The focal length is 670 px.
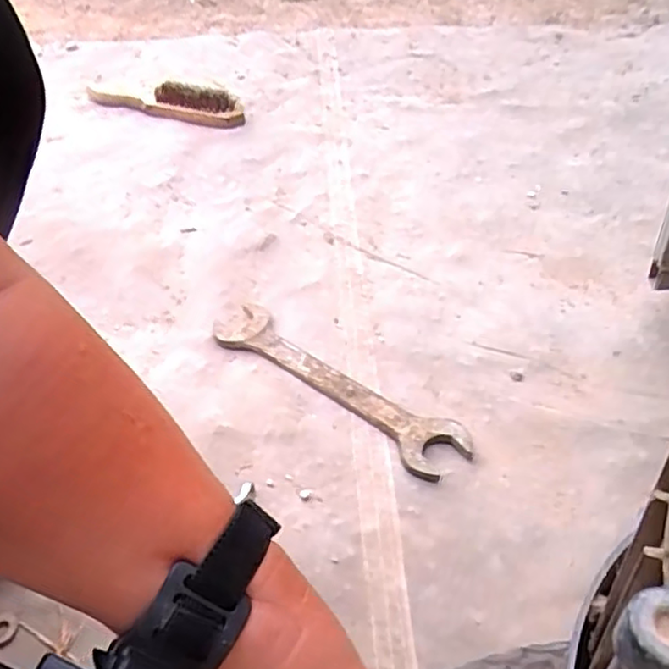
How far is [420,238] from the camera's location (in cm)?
75.7

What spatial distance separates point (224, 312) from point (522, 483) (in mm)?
331

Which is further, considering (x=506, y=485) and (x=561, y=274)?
(x=561, y=274)

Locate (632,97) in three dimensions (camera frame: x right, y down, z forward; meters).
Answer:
(0.398, -0.316, 0.898)

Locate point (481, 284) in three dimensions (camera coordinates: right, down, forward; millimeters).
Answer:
(153, -52, 697)

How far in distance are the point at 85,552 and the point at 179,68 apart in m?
1.018

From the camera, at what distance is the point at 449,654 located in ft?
1.462

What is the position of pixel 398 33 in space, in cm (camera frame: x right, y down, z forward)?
(11.2, -52.6, 117.3)

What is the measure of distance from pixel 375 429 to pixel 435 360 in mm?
100

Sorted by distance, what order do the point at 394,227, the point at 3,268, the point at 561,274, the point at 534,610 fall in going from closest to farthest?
1. the point at 3,268
2. the point at 534,610
3. the point at 561,274
4. the point at 394,227

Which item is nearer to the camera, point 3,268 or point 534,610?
point 3,268

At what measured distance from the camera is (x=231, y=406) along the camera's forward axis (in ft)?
1.955

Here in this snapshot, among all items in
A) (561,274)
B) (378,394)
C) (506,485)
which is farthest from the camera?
(561,274)

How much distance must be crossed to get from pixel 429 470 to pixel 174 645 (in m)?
0.323

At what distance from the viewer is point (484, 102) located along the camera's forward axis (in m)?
0.937

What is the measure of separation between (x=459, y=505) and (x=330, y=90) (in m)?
0.710

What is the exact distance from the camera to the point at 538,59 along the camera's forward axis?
979 mm

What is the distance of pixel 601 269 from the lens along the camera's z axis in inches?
27.29

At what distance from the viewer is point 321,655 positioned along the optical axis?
0.270 m

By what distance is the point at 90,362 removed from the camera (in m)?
0.262

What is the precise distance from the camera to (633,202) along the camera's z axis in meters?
0.740

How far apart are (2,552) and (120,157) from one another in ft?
2.480

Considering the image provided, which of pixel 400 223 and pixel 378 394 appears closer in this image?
pixel 378 394
